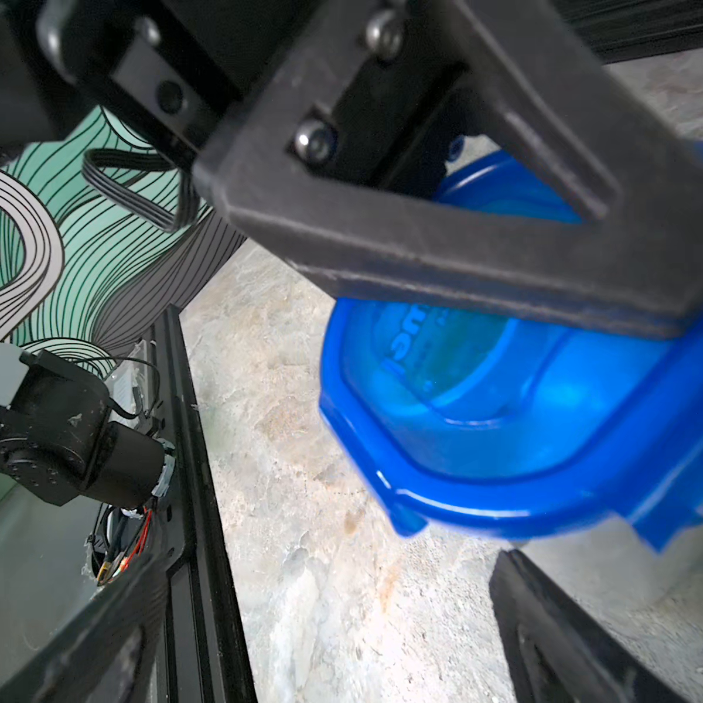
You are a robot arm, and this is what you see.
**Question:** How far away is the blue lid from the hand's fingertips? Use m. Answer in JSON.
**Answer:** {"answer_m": 0.065}

